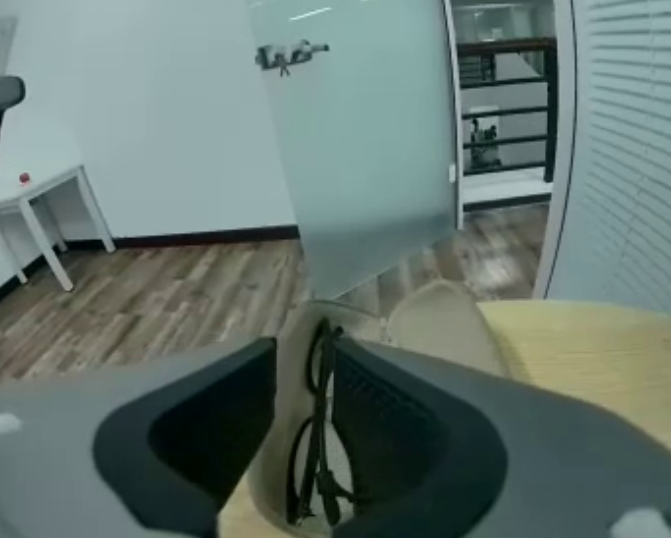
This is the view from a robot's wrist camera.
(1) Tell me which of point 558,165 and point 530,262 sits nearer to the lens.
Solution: point 558,165
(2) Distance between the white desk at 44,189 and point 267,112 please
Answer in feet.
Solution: 5.2
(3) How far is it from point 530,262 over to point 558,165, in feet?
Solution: 2.9
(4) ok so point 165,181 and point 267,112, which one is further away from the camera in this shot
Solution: point 165,181
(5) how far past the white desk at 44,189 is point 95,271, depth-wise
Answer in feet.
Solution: 1.5
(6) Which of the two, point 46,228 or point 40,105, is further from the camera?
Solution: point 46,228
